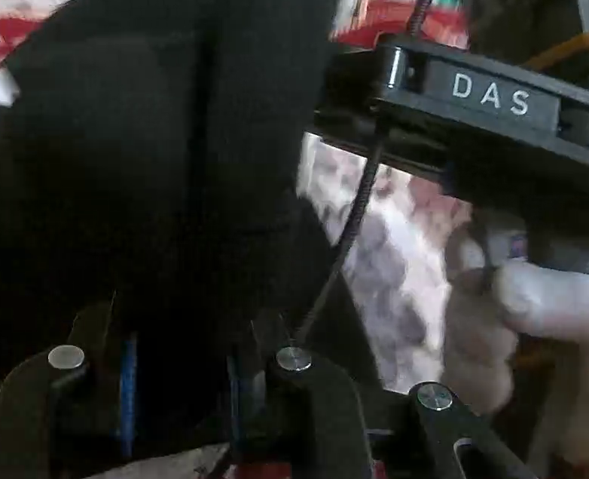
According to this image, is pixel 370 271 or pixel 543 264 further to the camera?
pixel 370 271

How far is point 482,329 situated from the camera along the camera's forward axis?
140 mm

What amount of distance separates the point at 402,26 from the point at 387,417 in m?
0.554

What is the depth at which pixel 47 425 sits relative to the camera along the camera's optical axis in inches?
2.38

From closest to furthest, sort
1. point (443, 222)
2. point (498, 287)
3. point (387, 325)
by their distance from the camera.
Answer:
point (498, 287) → point (387, 325) → point (443, 222)

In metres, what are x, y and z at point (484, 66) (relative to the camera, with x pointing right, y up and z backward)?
(0.045, 0.036, -0.094)

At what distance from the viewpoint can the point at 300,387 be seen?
80mm

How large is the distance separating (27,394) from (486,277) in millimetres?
127

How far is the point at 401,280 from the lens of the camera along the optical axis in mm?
337

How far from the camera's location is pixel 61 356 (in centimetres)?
7.6

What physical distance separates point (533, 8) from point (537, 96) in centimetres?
6.9

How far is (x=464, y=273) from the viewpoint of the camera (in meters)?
0.147

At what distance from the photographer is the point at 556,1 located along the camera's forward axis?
121 mm

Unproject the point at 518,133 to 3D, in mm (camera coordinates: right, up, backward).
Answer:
(52, 21, -95)

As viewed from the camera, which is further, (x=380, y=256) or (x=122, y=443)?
(x=380, y=256)

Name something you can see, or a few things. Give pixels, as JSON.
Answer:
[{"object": "pants", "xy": [60, 181]}]

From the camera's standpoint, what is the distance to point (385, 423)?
0.266 feet

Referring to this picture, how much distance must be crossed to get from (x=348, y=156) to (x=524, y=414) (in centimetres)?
31.9
